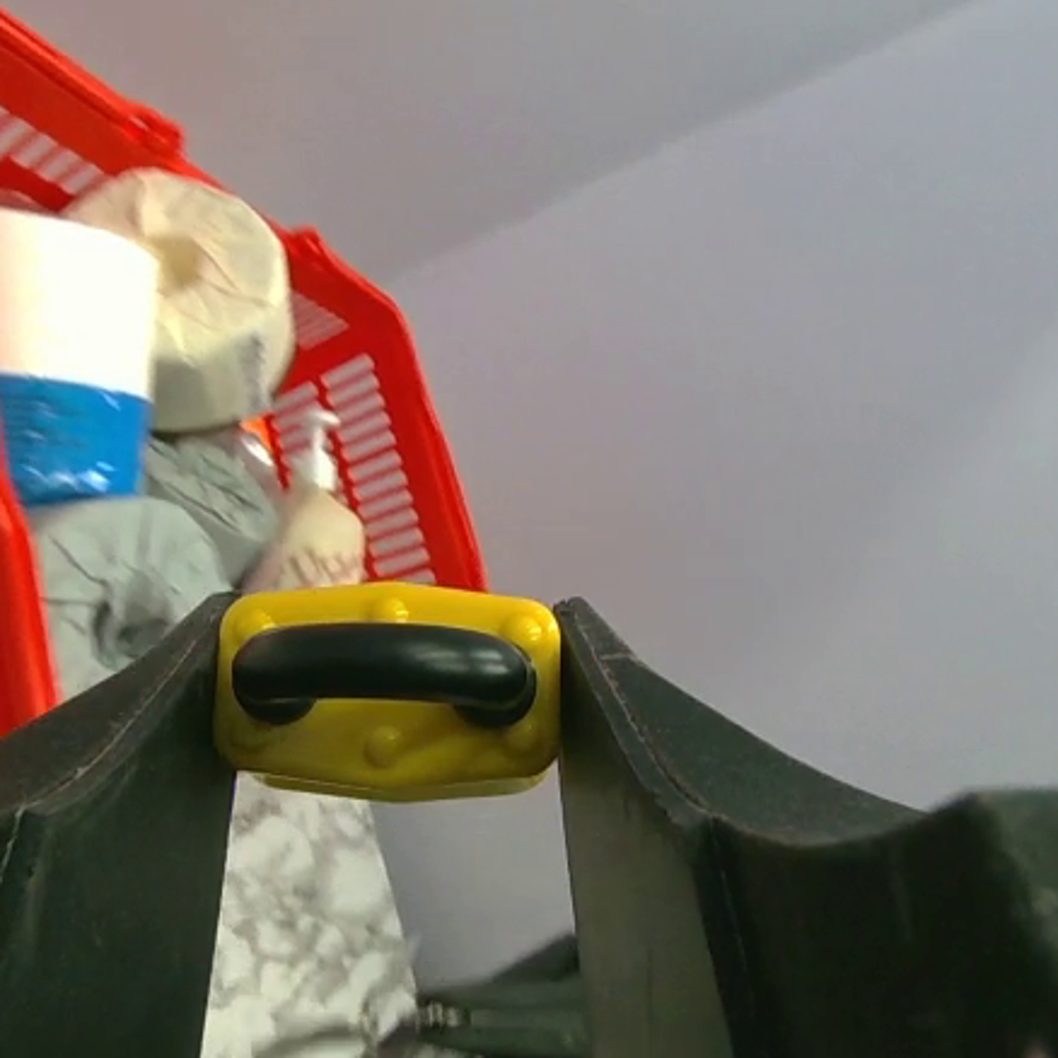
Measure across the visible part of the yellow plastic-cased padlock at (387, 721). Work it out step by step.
Physical span ≈ 2.8 cm
Opposite edges: (387, 583), (387, 800)
Span in the image = 800 - 583 = 217 px
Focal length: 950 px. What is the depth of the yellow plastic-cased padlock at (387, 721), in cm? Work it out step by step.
Depth = focal length × physical span / span in the image = 950 × 2.8 / 217 = 12.3 cm
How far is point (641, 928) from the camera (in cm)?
7.6
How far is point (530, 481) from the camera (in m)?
0.954
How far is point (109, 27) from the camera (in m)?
0.622
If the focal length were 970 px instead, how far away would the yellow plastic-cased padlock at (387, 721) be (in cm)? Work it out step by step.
Depth = focal length × physical span / span in the image = 970 × 2.8 / 217 = 12.5 cm
